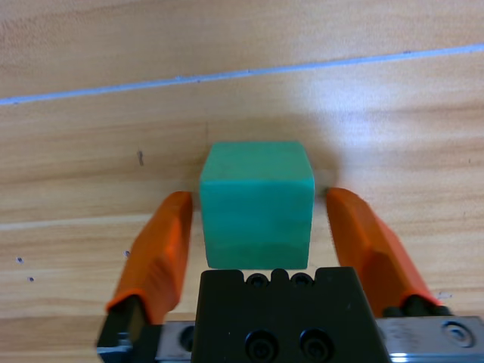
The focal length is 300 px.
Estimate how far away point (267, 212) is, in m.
0.107
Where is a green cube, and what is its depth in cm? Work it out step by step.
Location: (255, 184)
Edges: (202, 205), (313, 205)
Size in the image = 313 − 202 = 111 px
Real size ≈ 3.9 cm
Depth = focal length × real size / size in the image = 300 × 3.9 / 111 = 10.5 cm
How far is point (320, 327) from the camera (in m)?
0.064
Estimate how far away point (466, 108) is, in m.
0.126
